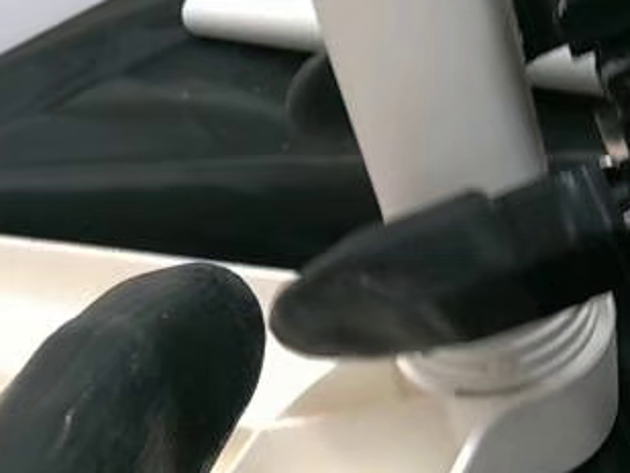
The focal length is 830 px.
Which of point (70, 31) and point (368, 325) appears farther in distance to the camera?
point (70, 31)

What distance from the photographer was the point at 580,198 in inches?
4.87

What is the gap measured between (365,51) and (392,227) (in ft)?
0.10

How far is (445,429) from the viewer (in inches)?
7.83

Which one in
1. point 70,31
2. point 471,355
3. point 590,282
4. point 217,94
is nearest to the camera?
point 590,282

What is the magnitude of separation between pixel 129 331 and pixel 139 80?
445 millimetres

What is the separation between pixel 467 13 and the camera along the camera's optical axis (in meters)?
0.13

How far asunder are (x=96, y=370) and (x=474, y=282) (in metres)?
0.07

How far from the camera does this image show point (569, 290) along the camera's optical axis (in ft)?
0.42

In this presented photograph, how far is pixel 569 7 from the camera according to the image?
132mm

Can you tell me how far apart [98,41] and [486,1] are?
485 mm

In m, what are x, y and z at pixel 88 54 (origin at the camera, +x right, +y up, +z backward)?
(-0.147, 0.120, -0.572)

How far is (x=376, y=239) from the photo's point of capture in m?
0.14

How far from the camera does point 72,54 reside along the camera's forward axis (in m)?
0.58

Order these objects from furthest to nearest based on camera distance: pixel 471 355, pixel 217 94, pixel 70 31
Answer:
1. pixel 70 31
2. pixel 217 94
3. pixel 471 355

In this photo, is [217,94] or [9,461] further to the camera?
[217,94]

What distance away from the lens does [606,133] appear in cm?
14.0

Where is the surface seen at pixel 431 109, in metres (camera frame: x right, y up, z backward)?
(0.020, 0.022, -0.140)

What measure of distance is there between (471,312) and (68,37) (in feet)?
1.69

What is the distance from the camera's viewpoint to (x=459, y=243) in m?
0.13

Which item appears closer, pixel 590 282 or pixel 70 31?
pixel 590 282

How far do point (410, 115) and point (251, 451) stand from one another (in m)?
0.10

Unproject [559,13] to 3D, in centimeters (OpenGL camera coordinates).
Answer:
(4.1, 3.8, -13.5)
